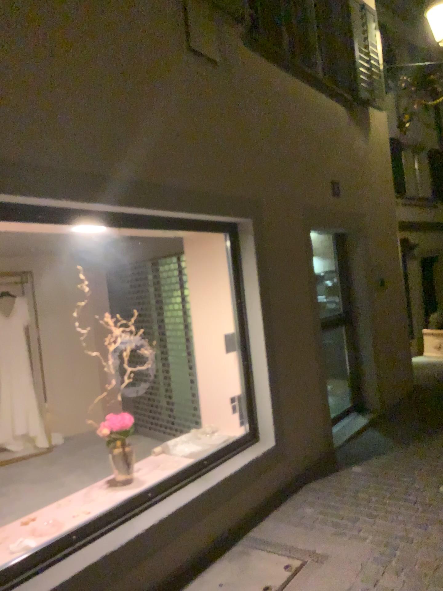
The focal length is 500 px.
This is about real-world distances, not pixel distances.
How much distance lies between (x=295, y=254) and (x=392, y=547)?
7.52ft

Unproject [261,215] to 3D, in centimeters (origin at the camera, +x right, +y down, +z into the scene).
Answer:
(31, -57, 382)

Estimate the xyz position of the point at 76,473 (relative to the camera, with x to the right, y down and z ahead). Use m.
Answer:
(-1.39, 1.78, 4.79)

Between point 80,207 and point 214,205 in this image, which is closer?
point 80,207

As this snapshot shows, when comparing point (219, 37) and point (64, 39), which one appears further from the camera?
point (219, 37)

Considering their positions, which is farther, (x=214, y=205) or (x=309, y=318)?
(x=309, y=318)

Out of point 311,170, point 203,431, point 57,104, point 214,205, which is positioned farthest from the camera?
point 311,170

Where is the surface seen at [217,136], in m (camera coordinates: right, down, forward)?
(-0.03, -1.07, 3.46)

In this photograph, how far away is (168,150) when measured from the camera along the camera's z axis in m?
3.01

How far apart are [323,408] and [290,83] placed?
291 cm

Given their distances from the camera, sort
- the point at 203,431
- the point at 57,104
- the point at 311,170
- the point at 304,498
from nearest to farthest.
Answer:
the point at 57,104 < the point at 304,498 < the point at 203,431 < the point at 311,170

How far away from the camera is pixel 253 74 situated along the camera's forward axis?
12.9ft

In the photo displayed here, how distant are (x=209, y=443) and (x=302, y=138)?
283 centimetres

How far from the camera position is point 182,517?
283 centimetres

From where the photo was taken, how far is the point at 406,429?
4984 millimetres

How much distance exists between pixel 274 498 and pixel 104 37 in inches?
126

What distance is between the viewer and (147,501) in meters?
2.82

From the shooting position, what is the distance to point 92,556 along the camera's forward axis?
2.35m

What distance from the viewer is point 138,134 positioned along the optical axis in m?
2.81

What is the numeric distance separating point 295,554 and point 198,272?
2140 mm

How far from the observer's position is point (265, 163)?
396cm

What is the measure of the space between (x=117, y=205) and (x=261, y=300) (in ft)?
4.96

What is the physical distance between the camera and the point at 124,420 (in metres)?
3.08
